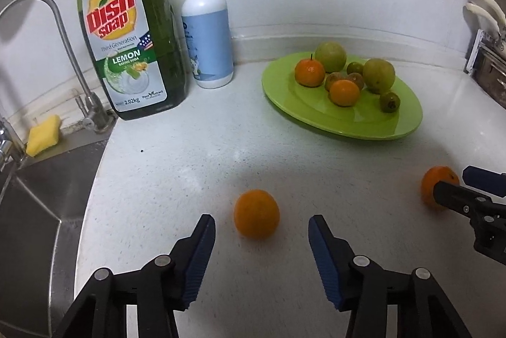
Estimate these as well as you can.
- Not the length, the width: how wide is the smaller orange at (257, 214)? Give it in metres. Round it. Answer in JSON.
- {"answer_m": 0.03}
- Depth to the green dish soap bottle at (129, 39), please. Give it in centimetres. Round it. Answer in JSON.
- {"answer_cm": 18}
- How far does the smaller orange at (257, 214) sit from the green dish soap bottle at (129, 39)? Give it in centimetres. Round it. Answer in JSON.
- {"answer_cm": 22}
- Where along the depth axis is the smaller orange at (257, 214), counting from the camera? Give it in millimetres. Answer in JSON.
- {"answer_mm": 138}
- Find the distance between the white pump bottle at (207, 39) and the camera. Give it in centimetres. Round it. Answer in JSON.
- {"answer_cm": 24}
